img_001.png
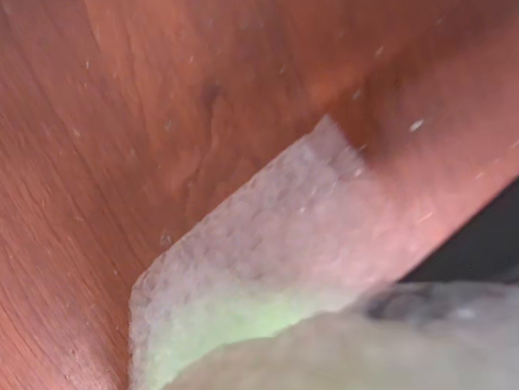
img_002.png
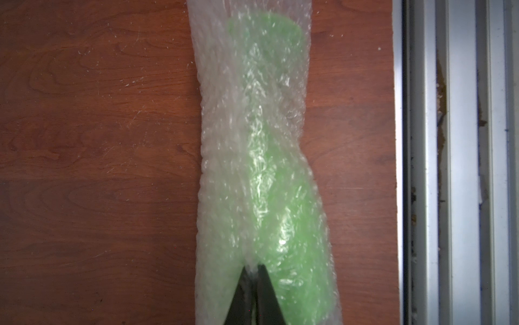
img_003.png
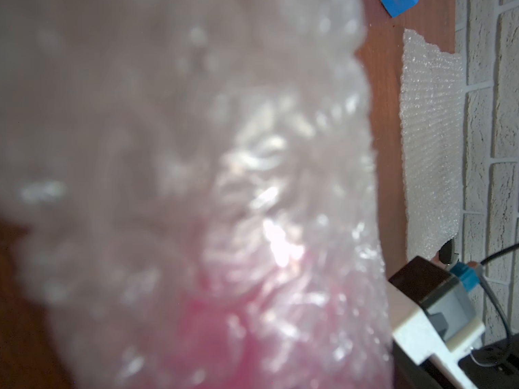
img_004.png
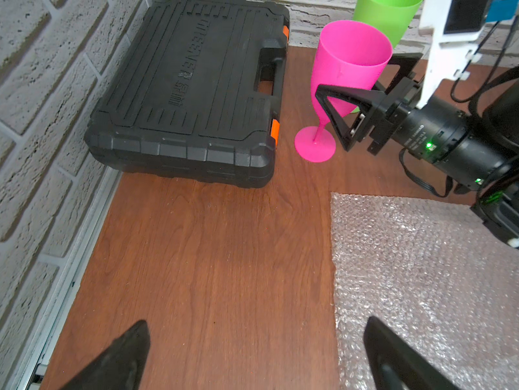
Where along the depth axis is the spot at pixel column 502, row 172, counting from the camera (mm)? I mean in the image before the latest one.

The depth is 444 millimetres.

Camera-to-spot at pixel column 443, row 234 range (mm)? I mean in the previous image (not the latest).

It's about 371 millimetres away.

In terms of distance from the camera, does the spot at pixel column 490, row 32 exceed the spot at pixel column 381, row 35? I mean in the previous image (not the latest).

yes

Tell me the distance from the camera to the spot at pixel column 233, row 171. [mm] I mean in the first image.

Its depth is about 206 millimetres.

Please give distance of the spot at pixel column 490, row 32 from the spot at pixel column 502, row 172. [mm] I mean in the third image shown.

Roughly 267 millimetres.

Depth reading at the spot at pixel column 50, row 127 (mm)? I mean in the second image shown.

Around 210 millimetres.

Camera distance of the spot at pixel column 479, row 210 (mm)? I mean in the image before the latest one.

The camera is 485 millimetres from the spot at pixel column 479, row 210.

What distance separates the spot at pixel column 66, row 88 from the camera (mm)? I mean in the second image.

208 millimetres.

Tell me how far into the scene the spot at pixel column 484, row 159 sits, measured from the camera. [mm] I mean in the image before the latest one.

That's 464 millimetres.

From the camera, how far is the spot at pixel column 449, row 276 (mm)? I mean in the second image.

It's about 151 millimetres away.

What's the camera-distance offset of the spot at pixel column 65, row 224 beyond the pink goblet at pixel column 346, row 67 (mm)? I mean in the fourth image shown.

Looks like 74 millimetres.

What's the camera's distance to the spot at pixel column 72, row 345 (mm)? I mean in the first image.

Its depth is about 195 millimetres.

